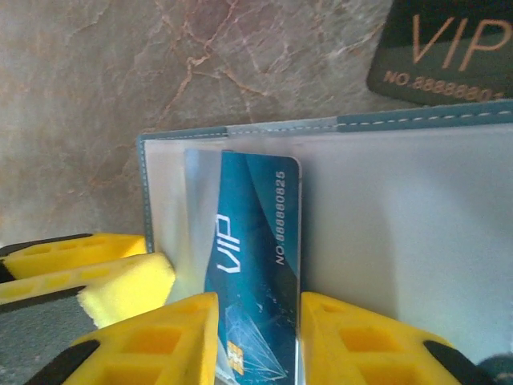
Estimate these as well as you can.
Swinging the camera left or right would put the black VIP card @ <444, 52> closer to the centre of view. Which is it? right
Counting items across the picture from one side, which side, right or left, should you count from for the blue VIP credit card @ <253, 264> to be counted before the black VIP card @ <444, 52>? left
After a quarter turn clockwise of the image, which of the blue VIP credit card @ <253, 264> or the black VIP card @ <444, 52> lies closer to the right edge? the black VIP card
